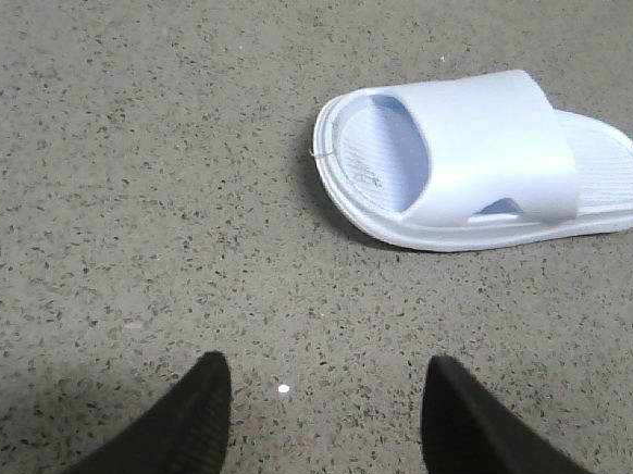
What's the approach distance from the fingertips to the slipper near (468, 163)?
It's 0.145 meters.
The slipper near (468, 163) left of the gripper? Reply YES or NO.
NO
